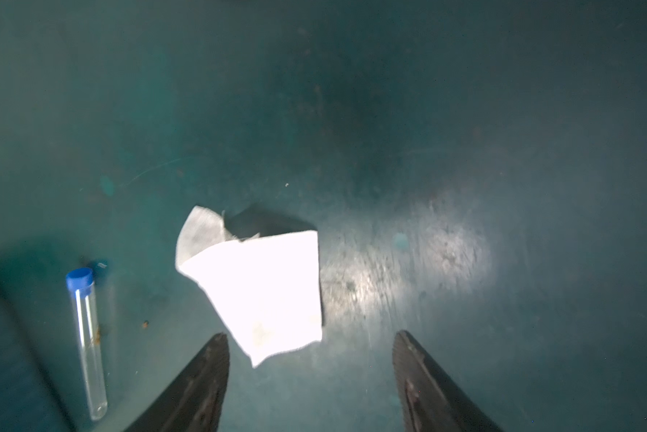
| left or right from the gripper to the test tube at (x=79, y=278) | Left |
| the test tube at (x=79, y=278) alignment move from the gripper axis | 19 centimetres left / 5 centimetres down |
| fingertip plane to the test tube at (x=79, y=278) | 9 centimetres |
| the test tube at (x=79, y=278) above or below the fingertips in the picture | Above |
